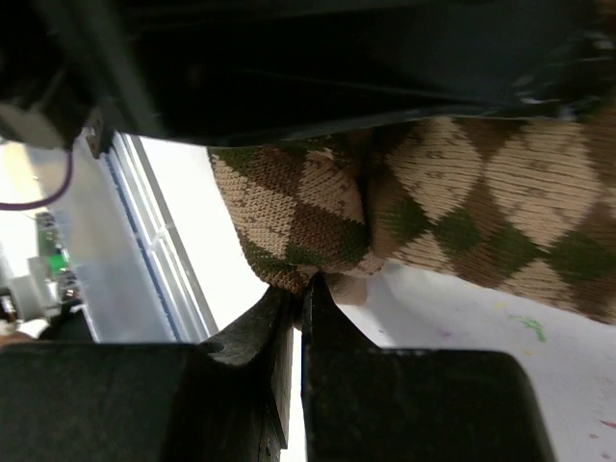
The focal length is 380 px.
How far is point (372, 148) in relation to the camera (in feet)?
0.393

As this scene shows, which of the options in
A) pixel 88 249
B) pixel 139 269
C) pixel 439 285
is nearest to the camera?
pixel 439 285

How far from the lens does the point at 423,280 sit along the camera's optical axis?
0.132 metres

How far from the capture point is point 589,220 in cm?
7.8

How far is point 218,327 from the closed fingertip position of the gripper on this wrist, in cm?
14.9

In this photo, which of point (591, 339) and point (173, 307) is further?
point (173, 307)

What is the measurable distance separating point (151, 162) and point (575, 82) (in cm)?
28.2

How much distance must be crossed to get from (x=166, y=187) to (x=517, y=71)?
0.261 metres

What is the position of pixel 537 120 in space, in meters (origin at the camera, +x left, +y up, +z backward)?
(-0.048, 0.024, -0.082)

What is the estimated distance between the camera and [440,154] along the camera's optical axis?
0.102 meters

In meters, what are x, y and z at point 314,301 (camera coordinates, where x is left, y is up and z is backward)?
(0.000, -0.020, -0.104)

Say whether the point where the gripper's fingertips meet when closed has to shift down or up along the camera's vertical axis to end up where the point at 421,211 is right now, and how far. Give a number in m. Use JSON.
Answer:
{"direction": "up", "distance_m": 0.024}

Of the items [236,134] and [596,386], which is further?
[596,386]

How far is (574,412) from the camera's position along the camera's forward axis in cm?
10.5

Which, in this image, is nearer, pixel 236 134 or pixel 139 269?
pixel 236 134

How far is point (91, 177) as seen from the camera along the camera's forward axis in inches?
16.44

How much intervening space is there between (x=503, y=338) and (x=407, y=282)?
0.036 metres

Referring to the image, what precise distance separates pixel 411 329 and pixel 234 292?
0.132 m

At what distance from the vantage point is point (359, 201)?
12.4cm

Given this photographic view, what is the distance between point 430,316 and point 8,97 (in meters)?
0.126

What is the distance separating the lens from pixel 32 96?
0.048 metres

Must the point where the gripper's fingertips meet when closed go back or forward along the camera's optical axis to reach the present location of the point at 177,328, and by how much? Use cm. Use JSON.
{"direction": "forward", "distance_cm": 18.4}

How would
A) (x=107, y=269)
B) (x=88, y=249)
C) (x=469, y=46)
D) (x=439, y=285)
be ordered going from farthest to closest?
1. (x=88, y=249)
2. (x=107, y=269)
3. (x=439, y=285)
4. (x=469, y=46)

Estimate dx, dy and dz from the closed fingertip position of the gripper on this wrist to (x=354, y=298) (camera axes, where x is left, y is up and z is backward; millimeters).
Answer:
(-21, -9, 0)

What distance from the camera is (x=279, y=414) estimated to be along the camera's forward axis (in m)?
0.068

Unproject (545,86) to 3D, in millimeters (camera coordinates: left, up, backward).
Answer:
(-39, 24, -64)
